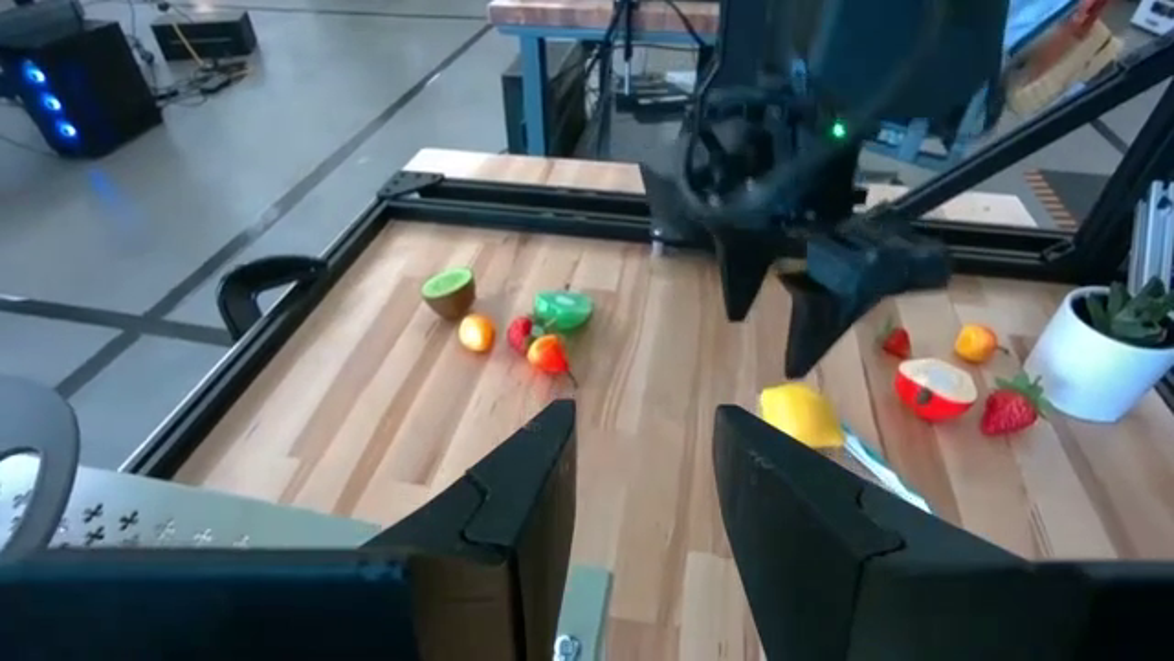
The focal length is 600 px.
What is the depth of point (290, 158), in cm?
284.3
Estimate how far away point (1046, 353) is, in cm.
45.5
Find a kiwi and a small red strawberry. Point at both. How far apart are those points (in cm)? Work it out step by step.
Kiwi: pixel (450, 287), depth: about 53.1 cm
Small red strawberry: pixel (1017, 404), depth: about 42.8 cm
Difference in the image plane: about 44.5 cm
Depth difference = 53.1 - 42.8 = 10.3 cm
Total distance = sqrt(difference in the image plane^2 + depth difference^2) = sqrt(44.5^2 + 10.3^2) = 45.7 cm
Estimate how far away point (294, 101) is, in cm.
338.1
